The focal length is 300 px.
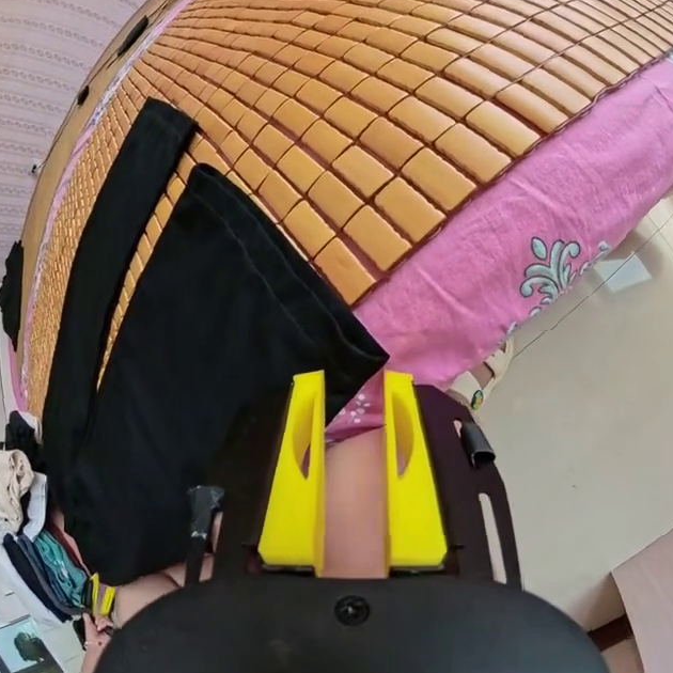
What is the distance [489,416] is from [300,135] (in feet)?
2.346

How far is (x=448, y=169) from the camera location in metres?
0.159

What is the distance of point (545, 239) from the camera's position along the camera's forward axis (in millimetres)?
152

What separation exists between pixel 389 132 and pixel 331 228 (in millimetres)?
76

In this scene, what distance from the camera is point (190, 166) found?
281 mm

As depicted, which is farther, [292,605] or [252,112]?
[252,112]

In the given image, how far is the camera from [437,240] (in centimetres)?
16.5

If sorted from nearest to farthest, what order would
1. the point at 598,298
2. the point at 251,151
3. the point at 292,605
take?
1. the point at 292,605
2. the point at 251,151
3. the point at 598,298

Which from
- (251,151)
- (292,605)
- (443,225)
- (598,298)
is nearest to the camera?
(292,605)

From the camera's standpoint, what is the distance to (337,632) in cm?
3.4

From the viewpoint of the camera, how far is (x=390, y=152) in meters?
0.176

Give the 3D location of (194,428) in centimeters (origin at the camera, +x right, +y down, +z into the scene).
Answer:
(-13.6, 8.4, 26.1)

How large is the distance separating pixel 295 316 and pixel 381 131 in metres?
0.139

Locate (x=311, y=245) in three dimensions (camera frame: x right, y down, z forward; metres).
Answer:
(-0.017, -0.062, 0.202)

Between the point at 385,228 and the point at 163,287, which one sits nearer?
the point at 385,228

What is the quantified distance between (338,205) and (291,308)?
75mm

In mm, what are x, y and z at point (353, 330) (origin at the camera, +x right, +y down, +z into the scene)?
(10, -4, 182)

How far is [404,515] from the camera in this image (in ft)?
0.200

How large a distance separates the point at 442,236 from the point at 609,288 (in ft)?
2.315

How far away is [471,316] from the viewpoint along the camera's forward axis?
176mm

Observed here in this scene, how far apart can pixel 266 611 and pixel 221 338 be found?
22.2 cm

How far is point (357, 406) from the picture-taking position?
0.207 metres

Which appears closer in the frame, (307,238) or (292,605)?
(292,605)
